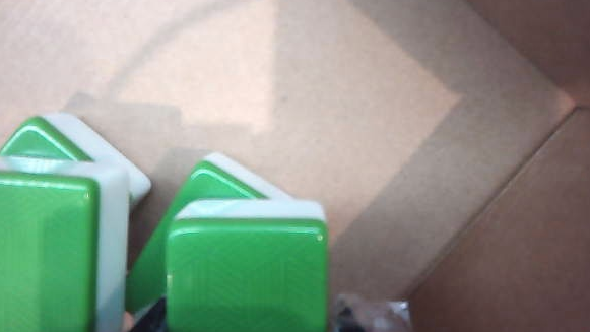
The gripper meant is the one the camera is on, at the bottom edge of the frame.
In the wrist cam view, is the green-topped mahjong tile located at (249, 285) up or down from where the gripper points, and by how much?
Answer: up 1.1 cm
